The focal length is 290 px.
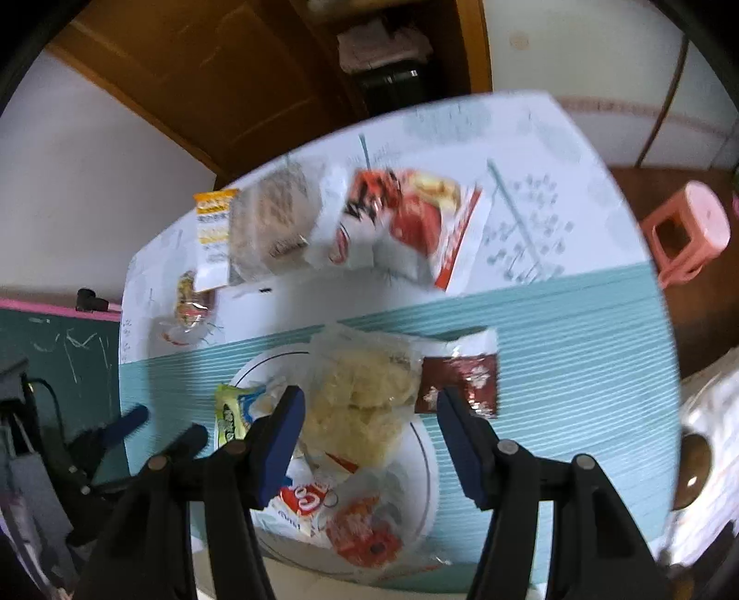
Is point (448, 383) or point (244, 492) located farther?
point (448, 383)

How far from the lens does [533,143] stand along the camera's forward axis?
0.175 m

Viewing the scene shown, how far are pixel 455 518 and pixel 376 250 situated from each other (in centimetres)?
17.6

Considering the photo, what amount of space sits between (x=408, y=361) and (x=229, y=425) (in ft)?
0.506

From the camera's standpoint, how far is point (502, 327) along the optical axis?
0.529ft

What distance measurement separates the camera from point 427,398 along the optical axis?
155 millimetres

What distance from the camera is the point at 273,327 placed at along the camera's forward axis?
0.711 feet

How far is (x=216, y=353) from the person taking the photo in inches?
9.23

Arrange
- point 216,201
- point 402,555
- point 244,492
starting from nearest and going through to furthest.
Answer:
point 244,492 < point 402,555 < point 216,201

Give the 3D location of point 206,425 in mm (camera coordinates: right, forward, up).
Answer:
(-158, 225, -105)

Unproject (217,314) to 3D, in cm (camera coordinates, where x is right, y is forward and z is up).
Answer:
(-14.7, 24.3, 0.3)

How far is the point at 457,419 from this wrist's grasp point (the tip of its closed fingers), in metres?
0.048

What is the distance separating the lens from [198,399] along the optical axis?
0.234 metres

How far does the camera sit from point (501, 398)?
6.03 inches

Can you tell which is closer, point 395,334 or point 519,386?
point 519,386

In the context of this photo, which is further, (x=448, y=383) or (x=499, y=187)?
(x=499, y=187)

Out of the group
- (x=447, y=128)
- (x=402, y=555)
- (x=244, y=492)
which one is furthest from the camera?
(x=447, y=128)

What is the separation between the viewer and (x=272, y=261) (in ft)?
0.631

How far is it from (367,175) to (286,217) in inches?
2.87

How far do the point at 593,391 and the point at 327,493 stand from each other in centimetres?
18.6

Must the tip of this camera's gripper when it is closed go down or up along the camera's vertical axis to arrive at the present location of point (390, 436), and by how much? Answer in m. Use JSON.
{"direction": "down", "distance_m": 0.032}

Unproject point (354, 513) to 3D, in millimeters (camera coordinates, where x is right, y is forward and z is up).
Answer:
(-10, 147, -123)

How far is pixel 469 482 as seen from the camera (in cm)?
7.1

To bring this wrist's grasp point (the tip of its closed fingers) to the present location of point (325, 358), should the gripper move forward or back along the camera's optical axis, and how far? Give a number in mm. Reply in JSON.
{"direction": "forward", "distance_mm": 33}

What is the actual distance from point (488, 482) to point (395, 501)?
124mm

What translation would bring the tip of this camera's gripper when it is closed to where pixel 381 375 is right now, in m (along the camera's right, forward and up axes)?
(0.005, 0.021, 0.005)

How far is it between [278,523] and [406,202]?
257 millimetres
